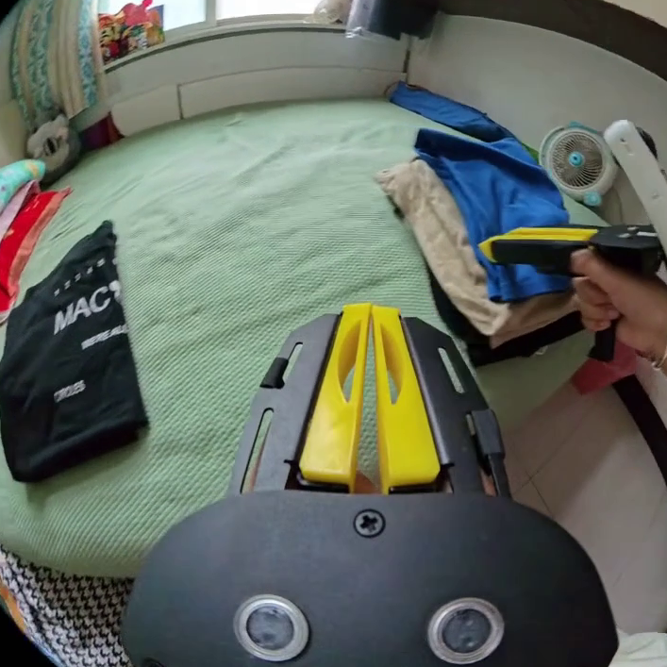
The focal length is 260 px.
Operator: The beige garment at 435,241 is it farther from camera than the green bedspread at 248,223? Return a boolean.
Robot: false
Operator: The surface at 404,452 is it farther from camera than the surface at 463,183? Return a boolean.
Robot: false
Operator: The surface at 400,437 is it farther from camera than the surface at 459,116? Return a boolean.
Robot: false
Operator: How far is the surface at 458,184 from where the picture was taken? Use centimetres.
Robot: 31 centimetres
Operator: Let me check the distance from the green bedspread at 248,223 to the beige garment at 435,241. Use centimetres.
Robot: 33 centimetres
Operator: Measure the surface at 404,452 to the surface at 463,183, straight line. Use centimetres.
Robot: 37 centimetres
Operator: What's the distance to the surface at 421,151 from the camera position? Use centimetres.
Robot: 34 centimetres
